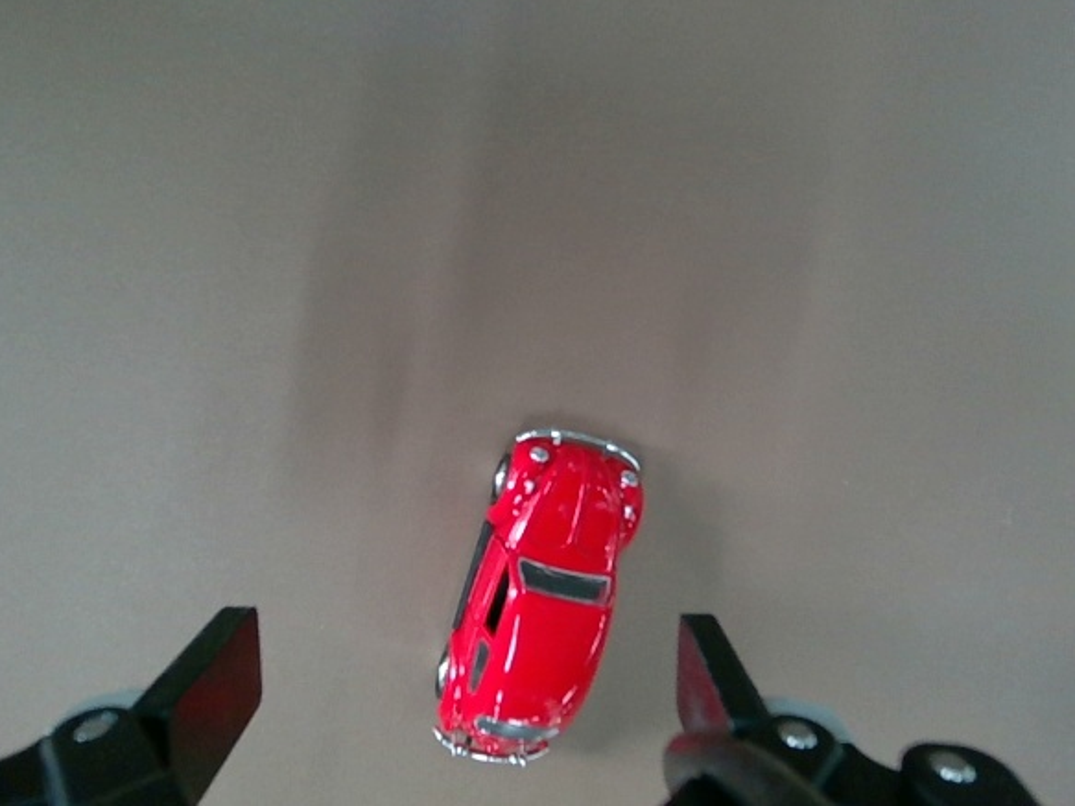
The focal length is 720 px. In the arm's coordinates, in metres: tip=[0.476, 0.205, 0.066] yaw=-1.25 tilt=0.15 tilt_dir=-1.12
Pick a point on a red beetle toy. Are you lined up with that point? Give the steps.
Red beetle toy: pixel (539, 596)
Spot straight below the gripper: (456, 537)
Error right in the picture: about 0.021 m
Error up in the picture: about -0.008 m
Picture right, in the arm's axes = (cos(yaw), sin(yaw)) = (cos(-1.25), sin(-1.25)) = (0.315, -0.949)
Picture up, in the arm's axes = (-sin(yaw), cos(yaw)) = (0.949, 0.315)
Move = error right * picture right + error up * picture up = 0.021 * (0.315, -0.949) + (-0.008) * (0.949, 0.315) = (-0.001, -0.022) m
New position = tip + move = (0.476, 0.205) + (-0.001, -0.022) = (0.475, 0.183) m
Length of the move = sqrt((-0.001)^2 + (-0.022)^2) = 0.022 m
Lined up (within 0.02 m)? 0.022 >= 0.02, so no
